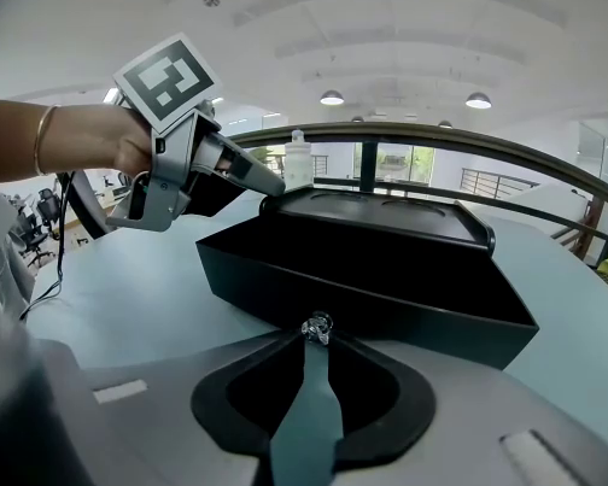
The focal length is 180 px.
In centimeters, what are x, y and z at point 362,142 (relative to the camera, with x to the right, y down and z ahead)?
(22.5, -39.3, 63.5)

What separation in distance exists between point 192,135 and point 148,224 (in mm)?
90

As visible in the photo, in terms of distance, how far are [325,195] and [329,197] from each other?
0.44 inches

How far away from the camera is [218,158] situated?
0.501ft

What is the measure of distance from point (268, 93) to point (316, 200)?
5.149 metres

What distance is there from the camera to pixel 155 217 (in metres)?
0.142

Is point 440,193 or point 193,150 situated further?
point 440,193

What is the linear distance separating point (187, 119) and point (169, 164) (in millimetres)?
37

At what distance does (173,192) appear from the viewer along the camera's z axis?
0.457ft

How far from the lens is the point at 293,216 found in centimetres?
19.0

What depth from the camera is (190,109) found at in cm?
11.0

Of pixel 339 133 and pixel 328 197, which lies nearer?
pixel 328 197

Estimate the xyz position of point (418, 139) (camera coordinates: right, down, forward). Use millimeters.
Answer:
(407, -375, 529)

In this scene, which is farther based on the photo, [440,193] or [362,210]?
[440,193]

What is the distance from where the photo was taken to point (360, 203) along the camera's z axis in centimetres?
20.3

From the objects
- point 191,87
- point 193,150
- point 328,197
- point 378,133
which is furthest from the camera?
point 378,133

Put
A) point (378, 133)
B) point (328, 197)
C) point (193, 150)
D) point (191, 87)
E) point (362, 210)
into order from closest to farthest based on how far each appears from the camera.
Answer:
point (191, 87), point (193, 150), point (362, 210), point (328, 197), point (378, 133)

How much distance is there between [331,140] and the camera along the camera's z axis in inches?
26.77

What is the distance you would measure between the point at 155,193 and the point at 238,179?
7.7cm

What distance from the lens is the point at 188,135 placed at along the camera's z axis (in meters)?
0.118

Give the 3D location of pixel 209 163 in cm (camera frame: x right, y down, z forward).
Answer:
(-8.8, -7.2, 15.0)

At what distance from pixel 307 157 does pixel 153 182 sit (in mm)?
369

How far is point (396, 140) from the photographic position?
567 millimetres
